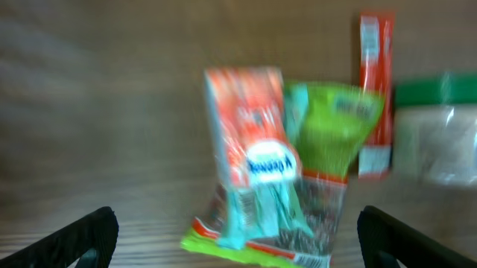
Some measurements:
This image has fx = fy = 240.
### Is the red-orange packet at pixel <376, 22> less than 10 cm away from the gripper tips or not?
No.

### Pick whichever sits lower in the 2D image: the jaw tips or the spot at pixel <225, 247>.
The spot at pixel <225, 247>.

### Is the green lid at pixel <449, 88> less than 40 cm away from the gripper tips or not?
Yes.

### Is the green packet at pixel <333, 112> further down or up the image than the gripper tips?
Up.

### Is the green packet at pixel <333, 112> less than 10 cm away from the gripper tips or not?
No.

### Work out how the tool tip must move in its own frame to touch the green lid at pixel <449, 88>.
15.5 cm right / 2.5 cm up / 10.2 cm forward.

